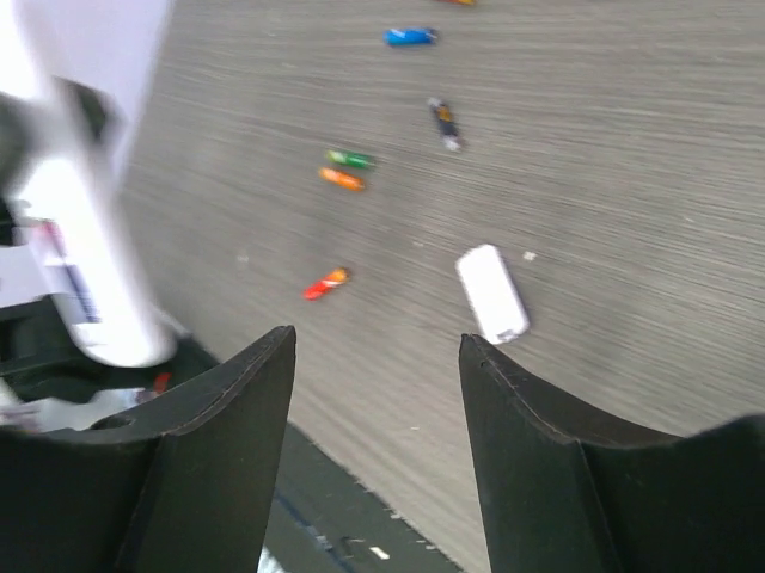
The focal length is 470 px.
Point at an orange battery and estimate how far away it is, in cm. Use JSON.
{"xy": [342, 179], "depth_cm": 36.3}
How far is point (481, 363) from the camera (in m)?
0.12
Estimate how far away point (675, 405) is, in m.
0.22
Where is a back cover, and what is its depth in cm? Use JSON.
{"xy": [491, 294], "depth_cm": 28.4}
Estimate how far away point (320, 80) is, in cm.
40.6
